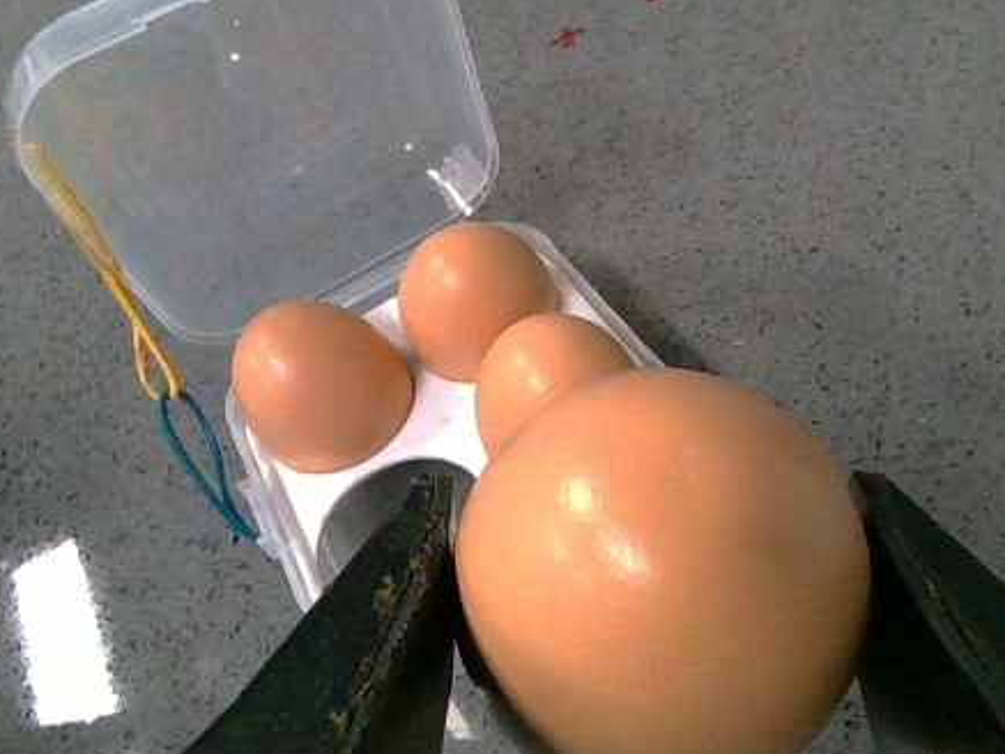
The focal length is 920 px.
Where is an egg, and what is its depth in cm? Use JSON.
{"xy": [658, 578], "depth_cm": 7.8}
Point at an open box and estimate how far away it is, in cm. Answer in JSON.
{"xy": [281, 532], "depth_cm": 21.5}
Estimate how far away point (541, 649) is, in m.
0.080
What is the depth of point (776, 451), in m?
0.085
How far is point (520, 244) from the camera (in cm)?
24.1
